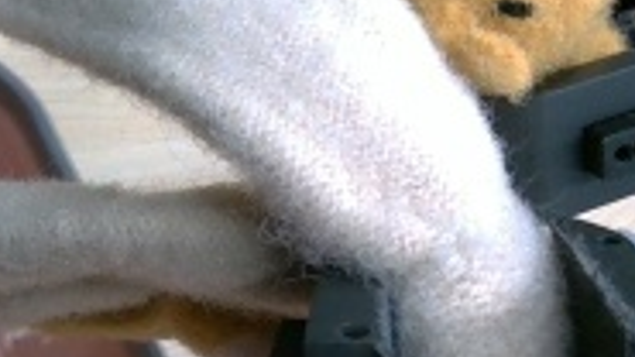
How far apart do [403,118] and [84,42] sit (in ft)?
0.16

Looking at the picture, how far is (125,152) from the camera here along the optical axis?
376mm

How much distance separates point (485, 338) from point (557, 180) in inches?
1.95

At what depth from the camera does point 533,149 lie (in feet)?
0.39

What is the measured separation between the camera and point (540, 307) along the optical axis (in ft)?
0.27

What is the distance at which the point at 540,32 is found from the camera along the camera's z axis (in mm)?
114

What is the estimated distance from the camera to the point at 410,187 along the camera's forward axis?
0.08 metres

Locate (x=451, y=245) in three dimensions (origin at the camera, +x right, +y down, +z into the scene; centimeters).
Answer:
(1.5, 0.7, 8.1)

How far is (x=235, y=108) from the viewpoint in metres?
0.09

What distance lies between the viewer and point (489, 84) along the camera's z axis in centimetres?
11.5

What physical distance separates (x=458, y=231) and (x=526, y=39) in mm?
46

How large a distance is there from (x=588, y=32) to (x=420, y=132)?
0.152 ft

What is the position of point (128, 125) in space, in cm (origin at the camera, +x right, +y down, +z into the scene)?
(-9.2, -2.6, 38.6)

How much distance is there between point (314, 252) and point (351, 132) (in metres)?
0.02

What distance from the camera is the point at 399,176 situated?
84 millimetres

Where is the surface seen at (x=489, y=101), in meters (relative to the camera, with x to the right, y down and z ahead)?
(0.028, -0.012, 0.118)

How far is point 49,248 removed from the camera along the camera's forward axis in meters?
0.10
